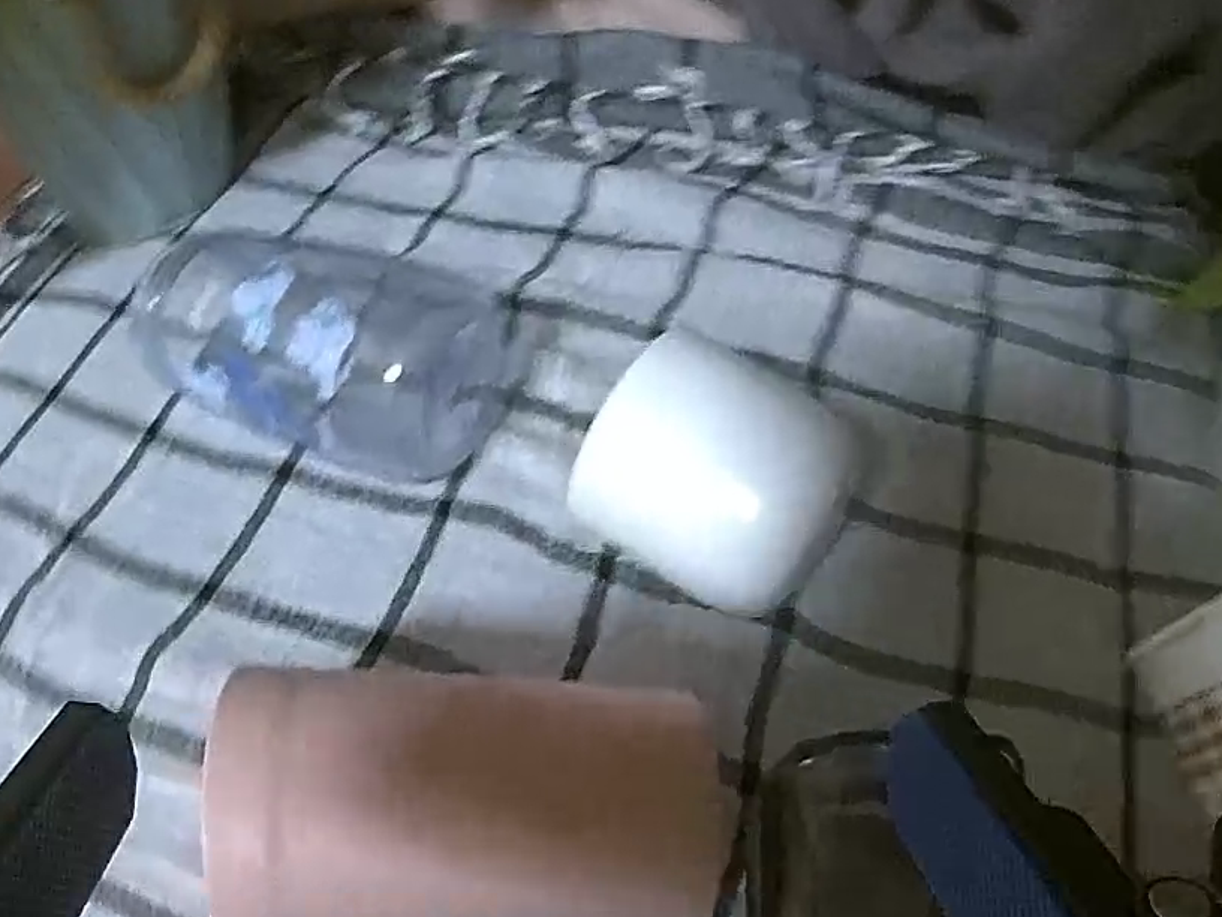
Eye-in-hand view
**Scanning the photo from left to right, which object comes up first: the pink cup near column 391, row 820 or the small white cup near column 709, row 468?**
The pink cup.

**Suppose the picture is reflected across a vertical line. Would the small white cup near column 709, row 468 then sit to the left or right of the pink cup near column 391, row 820?**
Left.

**Which of the pink cup near column 391, row 820 or the small white cup near column 709, row 468 leaves more empty space between itself and the bottom of the image?**
The small white cup.

